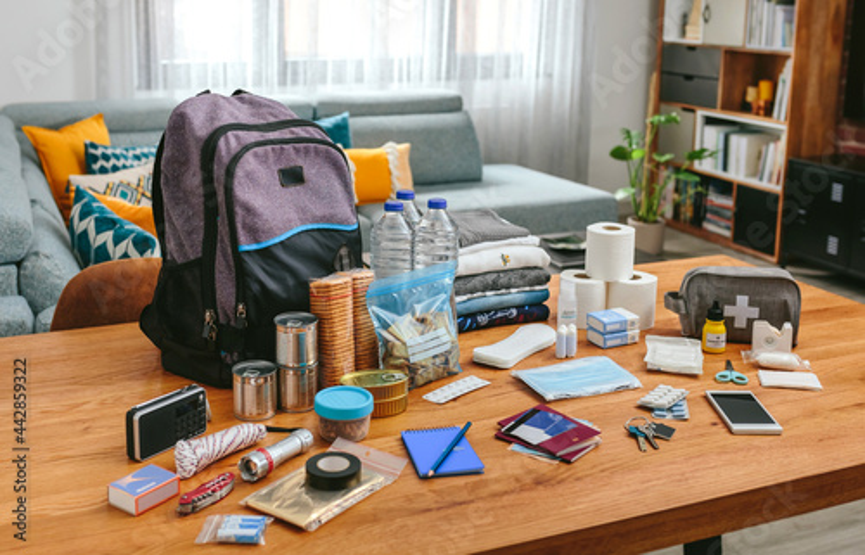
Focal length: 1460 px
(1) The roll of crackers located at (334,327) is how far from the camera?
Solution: 1.94 m
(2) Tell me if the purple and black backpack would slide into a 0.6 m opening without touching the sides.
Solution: yep
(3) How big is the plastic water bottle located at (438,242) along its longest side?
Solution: 0.19 m
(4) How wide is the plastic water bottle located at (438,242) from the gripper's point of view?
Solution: 0.06 m
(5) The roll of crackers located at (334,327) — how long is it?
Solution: 0.15 m
